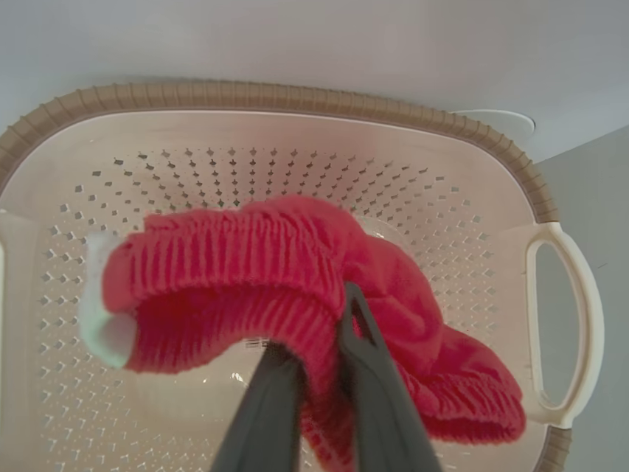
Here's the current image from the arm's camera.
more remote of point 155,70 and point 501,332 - Point 501,332.
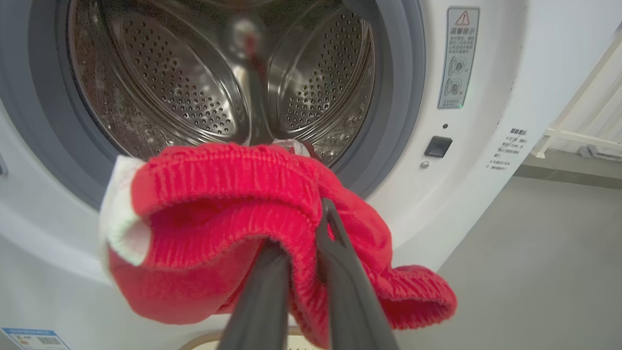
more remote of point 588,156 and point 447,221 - Point 588,156.
